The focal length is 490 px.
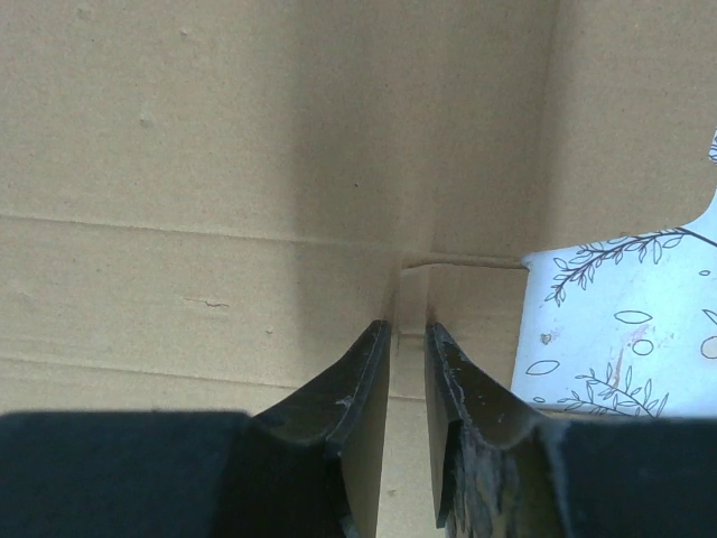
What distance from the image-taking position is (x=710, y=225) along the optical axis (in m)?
0.129

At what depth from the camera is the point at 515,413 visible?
0.252 ft

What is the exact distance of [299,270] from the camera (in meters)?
0.149

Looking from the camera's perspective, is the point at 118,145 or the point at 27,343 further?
the point at 27,343

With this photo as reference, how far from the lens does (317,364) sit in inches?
6.22

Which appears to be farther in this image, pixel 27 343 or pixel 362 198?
pixel 27 343

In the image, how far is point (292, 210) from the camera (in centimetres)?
14.3

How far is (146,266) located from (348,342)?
2.61 inches

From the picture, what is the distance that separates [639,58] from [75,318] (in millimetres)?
183

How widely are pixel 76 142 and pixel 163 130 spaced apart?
26 mm

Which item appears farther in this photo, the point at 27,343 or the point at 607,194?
the point at 27,343

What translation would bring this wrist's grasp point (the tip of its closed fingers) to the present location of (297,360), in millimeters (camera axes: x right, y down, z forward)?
(-34, 9, 10)

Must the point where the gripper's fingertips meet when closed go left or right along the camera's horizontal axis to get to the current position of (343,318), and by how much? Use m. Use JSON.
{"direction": "left", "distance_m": 0.019}

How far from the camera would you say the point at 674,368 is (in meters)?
0.143

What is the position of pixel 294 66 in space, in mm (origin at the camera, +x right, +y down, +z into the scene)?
(-17, -54, 131)

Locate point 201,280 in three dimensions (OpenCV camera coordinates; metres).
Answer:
(-0.048, 0.004, 0.154)

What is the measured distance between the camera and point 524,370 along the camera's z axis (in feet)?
0.490

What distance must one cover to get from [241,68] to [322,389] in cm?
9.0

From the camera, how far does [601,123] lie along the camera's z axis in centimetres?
12.4

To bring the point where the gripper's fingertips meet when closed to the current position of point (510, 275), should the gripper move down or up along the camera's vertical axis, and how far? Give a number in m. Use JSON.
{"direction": "up", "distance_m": 0.018}

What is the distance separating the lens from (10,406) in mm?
178

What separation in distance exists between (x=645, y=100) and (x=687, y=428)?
0.119 meters

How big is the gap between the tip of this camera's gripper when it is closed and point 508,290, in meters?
0.034

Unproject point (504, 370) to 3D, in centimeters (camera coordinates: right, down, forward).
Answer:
(4.7, 3.2, 15.0)
